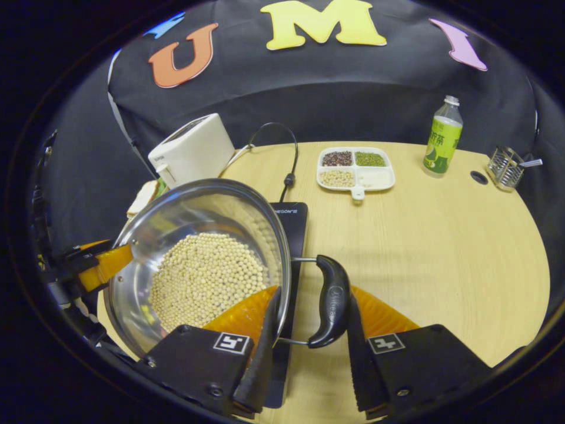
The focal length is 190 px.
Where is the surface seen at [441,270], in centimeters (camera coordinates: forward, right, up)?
(19.1, 23.1, -9.9)

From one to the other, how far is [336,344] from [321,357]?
2.9 centimetres

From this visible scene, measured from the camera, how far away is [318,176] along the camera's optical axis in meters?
0.375

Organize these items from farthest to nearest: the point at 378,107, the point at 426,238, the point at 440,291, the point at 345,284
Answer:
1. the point at 378,107
2. the point at 426,238
3. the point at 440,291
4. the point at 345,284

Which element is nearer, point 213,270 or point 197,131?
point 213,270

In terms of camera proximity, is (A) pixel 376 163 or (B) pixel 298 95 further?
(B) pixel 298 95

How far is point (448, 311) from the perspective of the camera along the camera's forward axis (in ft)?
0.477

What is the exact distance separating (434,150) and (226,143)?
53.1 cm

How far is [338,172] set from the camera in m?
0.369

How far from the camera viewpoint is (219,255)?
230mm

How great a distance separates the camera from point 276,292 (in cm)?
12.6

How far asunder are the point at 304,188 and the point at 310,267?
18.8cm

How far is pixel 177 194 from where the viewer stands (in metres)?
0.237

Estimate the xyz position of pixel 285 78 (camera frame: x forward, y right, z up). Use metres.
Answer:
(0.432, -0.010, 0.455)

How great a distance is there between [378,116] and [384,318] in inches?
24.44

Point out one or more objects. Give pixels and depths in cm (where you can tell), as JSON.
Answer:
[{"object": "wooden table", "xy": [449, 247], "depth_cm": 20.8}, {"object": "green bottle", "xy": [442, 138], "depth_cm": 24.1}, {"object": "cooktop", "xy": [291, 218], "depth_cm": 26.4}, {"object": "wire holder", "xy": [507, 169]}, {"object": "pot", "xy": [196, 206], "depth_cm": 24.7}]

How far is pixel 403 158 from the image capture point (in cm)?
38.2

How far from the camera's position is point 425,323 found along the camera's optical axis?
149 millimetres
